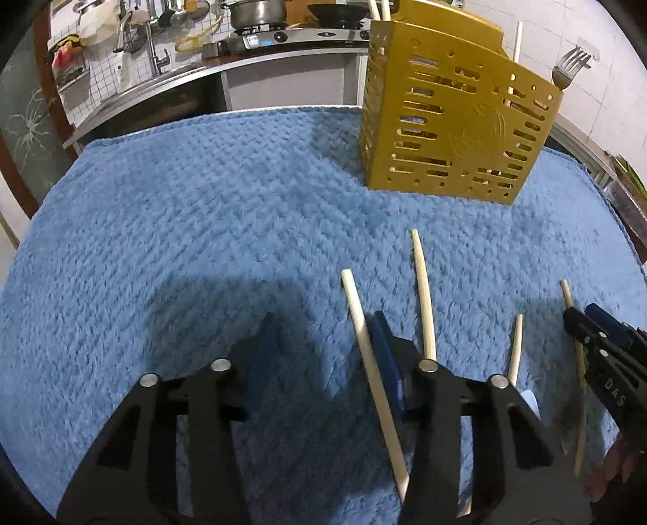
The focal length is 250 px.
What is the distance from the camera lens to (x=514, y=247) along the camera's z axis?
159mm

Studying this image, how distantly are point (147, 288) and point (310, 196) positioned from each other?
0.438 ft

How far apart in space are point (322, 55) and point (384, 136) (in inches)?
39.41

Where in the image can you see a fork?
(568, 68)

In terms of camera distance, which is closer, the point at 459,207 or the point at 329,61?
the point at 459,207

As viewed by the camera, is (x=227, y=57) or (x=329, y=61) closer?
(x=227, y=57)

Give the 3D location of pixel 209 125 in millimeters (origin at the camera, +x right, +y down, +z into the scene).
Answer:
(-147, -170, 266)

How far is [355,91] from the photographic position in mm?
981

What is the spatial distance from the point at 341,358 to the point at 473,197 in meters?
0.18

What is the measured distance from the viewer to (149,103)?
1.949ft

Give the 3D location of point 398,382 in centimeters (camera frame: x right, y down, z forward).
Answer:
(2.3, 3.8, 6.8)

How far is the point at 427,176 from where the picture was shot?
176 millimetres

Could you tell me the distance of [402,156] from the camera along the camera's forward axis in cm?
16.4

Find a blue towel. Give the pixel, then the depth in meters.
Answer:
(202, 226), 0.164 meters

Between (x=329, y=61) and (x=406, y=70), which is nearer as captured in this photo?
(x=406, y=70)

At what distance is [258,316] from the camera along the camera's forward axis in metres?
0.13

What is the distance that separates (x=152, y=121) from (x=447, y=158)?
0.96 meters

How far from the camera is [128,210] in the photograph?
0.18 m

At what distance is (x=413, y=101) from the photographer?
12.9 cm
